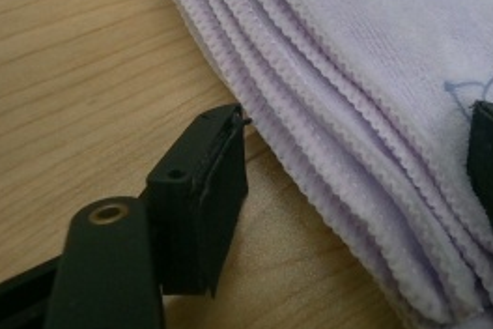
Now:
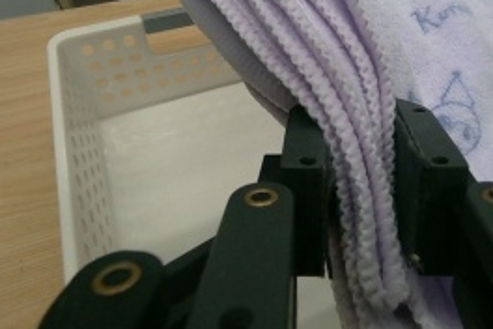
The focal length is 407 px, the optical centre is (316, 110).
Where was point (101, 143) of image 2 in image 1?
out of view
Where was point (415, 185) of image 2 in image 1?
on the gripper
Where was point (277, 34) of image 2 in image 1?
moved
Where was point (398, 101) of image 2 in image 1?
moved
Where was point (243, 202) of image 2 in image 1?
on the gripper
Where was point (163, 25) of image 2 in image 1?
out of view
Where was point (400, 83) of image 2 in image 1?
moved
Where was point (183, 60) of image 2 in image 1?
out of view
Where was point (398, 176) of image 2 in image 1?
on the gripper
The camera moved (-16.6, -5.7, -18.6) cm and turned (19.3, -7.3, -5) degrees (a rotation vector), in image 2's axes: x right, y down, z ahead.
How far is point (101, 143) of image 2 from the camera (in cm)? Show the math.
Same point in image 1: out of view, so can't triangulate
Depth ≈ 32.7 cm
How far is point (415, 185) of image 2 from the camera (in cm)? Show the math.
Same point in image 1: it moves with the camera, so can't triangulate
Depth ≈ 7.9 cm
